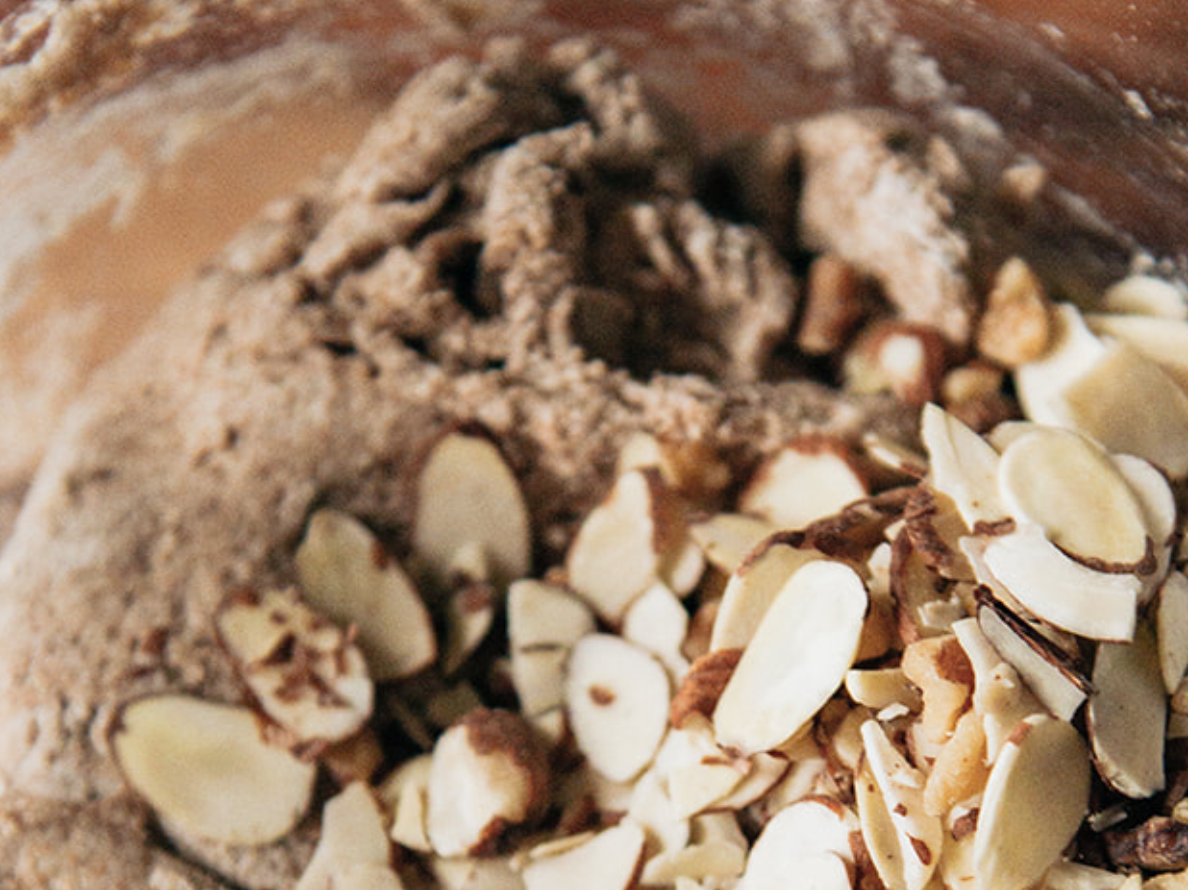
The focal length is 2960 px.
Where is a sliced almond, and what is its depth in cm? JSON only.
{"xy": [212, 769], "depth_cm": 30.6}
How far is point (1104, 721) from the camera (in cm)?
27.9
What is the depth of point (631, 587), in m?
0.31
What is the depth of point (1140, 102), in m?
0.32
